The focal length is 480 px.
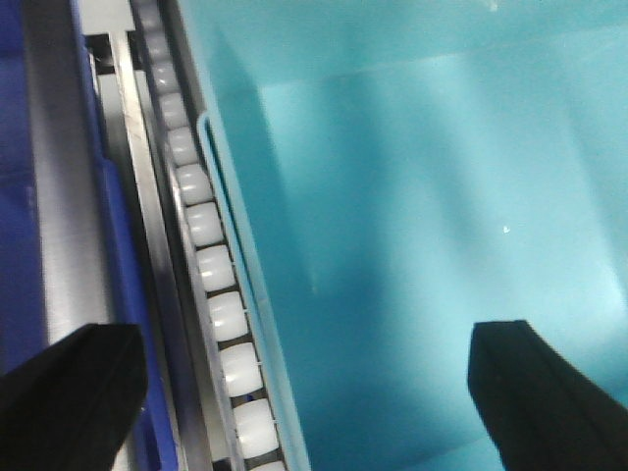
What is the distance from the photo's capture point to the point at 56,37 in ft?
1.101

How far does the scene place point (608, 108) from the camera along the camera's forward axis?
1.073 feet

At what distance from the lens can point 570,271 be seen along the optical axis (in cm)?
31.2

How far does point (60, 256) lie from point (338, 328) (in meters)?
0.164

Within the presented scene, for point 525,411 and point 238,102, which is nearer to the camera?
point 525,411

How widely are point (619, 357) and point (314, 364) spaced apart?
7.43 inches

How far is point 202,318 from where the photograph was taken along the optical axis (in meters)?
0.310

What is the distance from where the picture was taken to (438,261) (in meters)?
0.297

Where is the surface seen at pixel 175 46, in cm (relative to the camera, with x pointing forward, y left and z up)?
(36.2, 9.3, 12.5)

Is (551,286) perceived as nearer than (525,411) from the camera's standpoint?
No

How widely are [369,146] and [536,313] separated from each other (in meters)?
0.145

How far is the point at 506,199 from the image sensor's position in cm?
31.4

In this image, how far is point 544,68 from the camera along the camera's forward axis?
0.340m

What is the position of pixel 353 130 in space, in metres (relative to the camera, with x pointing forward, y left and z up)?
(0.311, -0.033, 0.054)

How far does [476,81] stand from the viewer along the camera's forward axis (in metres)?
0.330

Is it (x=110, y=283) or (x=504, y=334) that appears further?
(x=110, y=283)

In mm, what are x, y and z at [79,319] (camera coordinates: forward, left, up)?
(265, 119, -56)

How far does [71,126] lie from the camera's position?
31.6 cm

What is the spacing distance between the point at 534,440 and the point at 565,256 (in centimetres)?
26.6

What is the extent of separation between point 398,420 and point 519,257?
0.409ft

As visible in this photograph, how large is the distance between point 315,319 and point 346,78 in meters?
0.156
